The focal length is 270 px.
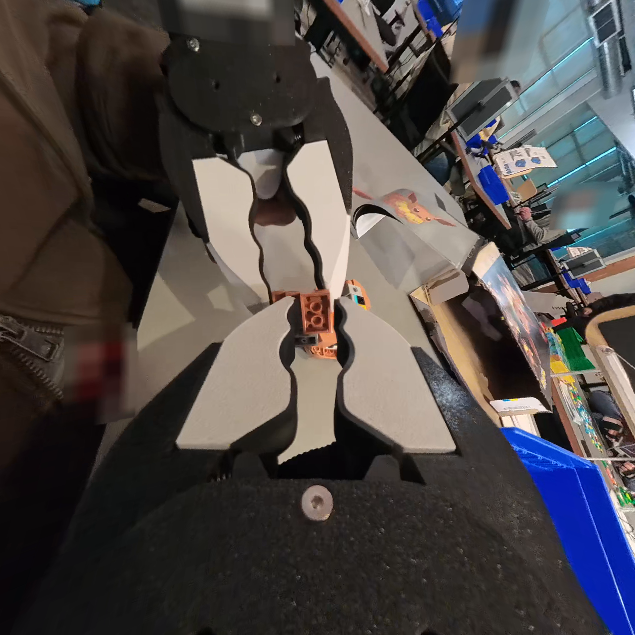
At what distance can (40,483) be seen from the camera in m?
0.129

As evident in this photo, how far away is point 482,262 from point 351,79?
3.968 metres

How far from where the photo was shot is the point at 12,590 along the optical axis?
0.368ft

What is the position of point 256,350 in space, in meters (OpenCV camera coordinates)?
(-0.021, 0.011, 0.091)

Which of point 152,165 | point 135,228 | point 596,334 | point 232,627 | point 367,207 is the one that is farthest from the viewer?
point 596,334

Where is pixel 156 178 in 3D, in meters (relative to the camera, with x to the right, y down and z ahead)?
(-0.138, -0.119, 0.229)

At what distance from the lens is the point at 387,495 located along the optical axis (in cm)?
5.1

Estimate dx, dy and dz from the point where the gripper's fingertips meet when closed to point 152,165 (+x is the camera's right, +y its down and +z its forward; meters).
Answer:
(-0.131, -0.113, 0.069)

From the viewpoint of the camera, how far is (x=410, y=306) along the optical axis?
40.9 cm

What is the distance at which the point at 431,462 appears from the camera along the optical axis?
0.061 m

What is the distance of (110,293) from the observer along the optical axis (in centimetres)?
18.3

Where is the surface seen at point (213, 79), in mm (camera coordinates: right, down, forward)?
(-50, -115, 128)

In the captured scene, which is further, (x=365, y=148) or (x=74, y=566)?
(x=365, y=148)

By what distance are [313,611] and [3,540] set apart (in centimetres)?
16.6

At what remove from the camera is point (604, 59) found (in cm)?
450.1

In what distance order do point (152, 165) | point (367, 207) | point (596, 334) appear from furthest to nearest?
point (596, 334) > point (367, 207) > point (152, 165)

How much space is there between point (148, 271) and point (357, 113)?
1.877ft

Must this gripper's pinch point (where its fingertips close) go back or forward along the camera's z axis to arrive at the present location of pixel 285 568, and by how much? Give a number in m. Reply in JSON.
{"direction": "back", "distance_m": 0.102}

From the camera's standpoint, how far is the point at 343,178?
14.7cm

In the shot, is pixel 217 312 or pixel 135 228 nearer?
pixel 217 312

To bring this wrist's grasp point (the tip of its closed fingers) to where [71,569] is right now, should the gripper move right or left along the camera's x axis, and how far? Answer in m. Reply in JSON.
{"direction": "left", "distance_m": 0.040}

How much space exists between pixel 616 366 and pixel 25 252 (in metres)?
0.724

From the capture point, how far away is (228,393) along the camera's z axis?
75mm

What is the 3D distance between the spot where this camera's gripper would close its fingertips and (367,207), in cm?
25.1

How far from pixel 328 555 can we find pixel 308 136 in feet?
0.550

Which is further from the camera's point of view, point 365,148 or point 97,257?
point 365,148

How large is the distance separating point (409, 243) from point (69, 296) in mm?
480
